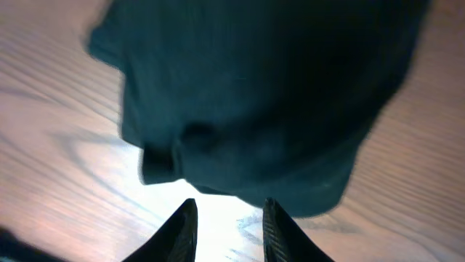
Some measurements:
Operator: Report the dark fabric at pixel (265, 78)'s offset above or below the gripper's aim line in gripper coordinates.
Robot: Up: 32 millimetres
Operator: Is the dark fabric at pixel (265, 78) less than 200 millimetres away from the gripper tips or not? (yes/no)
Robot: Yes
